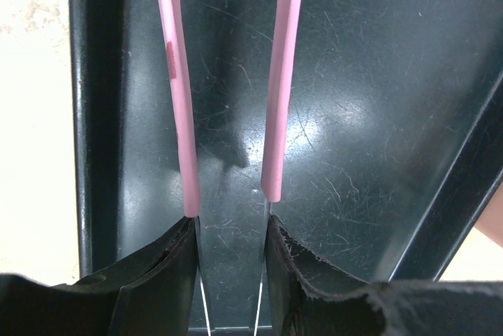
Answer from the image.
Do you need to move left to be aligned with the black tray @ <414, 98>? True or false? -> false
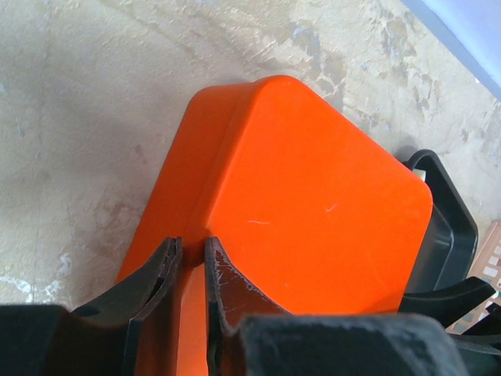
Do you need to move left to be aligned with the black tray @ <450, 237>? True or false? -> false
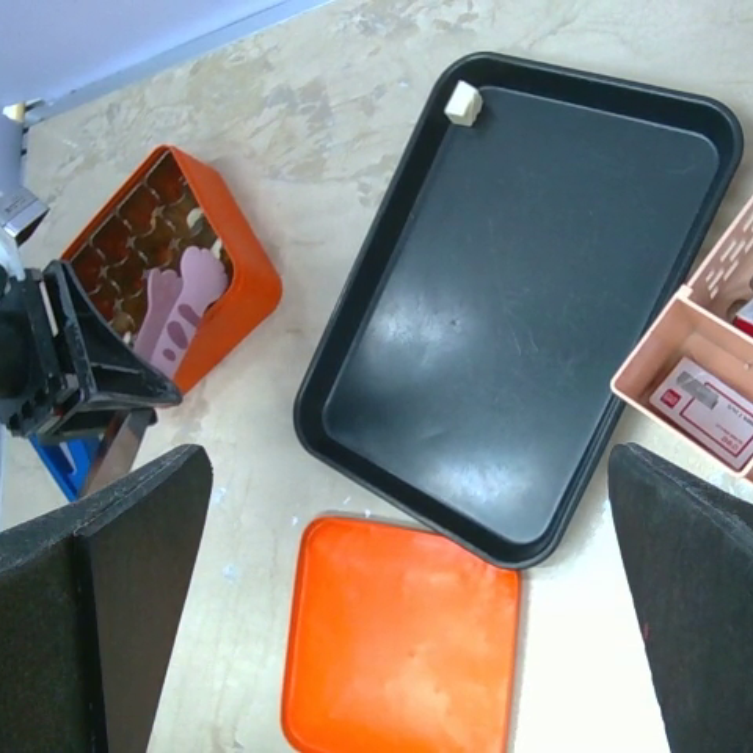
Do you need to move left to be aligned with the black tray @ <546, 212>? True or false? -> false
